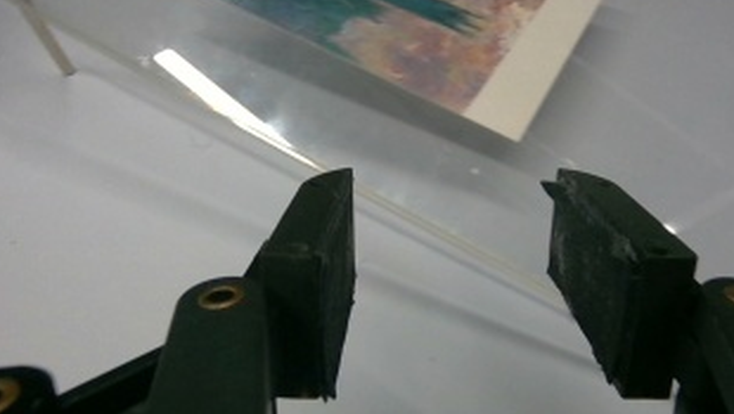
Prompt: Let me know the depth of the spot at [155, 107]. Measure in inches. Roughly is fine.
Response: Depth: 10 inches.

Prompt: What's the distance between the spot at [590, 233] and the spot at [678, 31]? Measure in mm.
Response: It comes to 231 millimeters.

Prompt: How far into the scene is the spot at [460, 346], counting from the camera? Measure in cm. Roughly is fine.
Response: Depth: 16 centimeters.

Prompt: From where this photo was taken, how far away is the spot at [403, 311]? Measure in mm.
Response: 170 millimeters, roughly.

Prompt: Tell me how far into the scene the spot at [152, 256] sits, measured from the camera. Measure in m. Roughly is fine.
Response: Close to 0.20 meters.

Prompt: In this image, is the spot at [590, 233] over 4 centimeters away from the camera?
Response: yep

